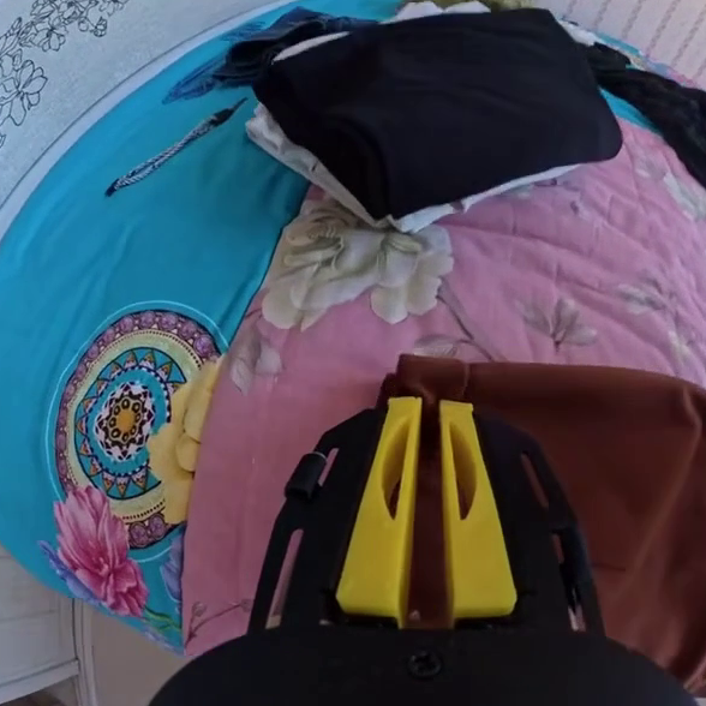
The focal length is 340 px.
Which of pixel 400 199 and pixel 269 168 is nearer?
pixel 400 199

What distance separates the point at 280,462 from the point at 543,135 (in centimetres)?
36.6

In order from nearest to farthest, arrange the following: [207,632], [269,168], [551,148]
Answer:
[207,632], [551,148], [269,168]

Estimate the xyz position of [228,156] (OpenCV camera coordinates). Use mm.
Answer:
(-178, -263, 413)

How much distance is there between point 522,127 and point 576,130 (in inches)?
3.75

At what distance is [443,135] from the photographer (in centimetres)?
21.7

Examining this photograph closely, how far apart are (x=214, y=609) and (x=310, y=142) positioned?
37.2 centimetres

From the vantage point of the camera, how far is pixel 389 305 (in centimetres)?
26.9

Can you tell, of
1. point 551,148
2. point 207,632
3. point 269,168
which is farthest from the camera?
point 269,168

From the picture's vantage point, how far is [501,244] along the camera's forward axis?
0.991ft

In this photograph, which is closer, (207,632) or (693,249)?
(207,632)

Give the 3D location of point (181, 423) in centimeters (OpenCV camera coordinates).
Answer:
(-14.1, 5.2, 25.9)

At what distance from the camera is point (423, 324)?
25.9cm

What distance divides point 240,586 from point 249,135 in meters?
0.519

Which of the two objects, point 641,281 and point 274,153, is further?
point 274,153

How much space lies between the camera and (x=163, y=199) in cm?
38.7

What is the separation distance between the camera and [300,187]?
369 millimetres

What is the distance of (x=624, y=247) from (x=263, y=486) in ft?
1.421

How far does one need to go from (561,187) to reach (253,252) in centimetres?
35.7

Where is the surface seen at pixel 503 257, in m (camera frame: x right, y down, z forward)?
(0.138, -0.095, 0.294)

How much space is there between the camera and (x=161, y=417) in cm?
26.3

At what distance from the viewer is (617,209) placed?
32.3 cm

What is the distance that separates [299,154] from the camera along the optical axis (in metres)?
0.300
